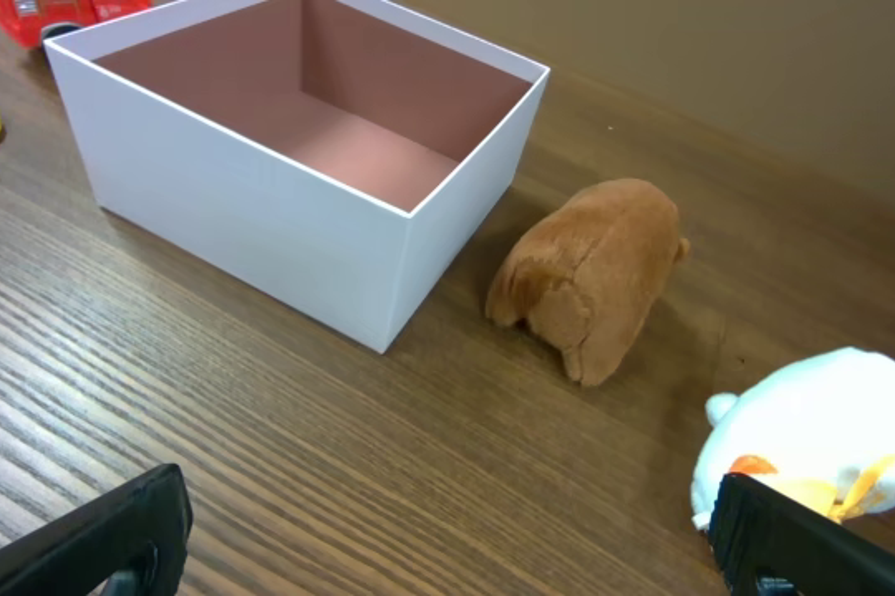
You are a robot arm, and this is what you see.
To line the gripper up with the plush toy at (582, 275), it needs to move 2.2 in to the right.
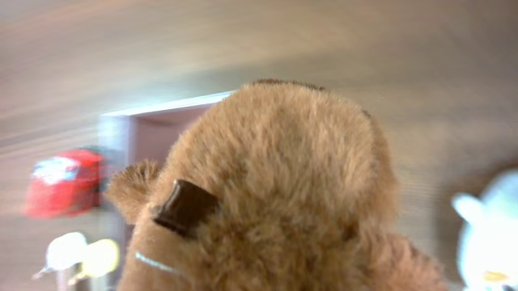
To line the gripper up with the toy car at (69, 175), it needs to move 10.3 in to the left.
